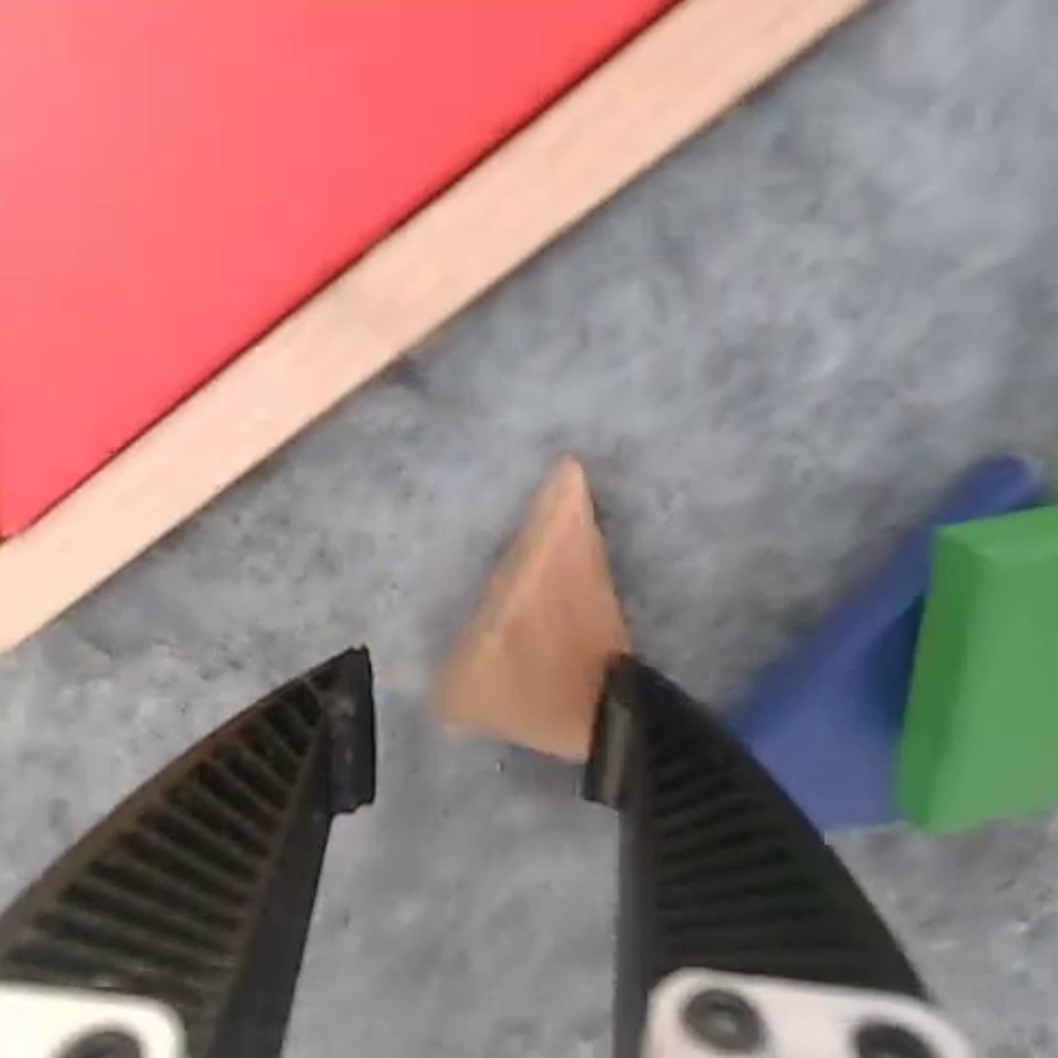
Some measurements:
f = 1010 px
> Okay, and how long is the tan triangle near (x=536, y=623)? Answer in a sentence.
It measures roughly 1.3 in.
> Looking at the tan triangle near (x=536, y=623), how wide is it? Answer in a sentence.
It's about 0.7 in across.
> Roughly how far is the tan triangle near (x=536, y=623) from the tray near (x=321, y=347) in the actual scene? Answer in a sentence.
My estimate is 1.6 in.
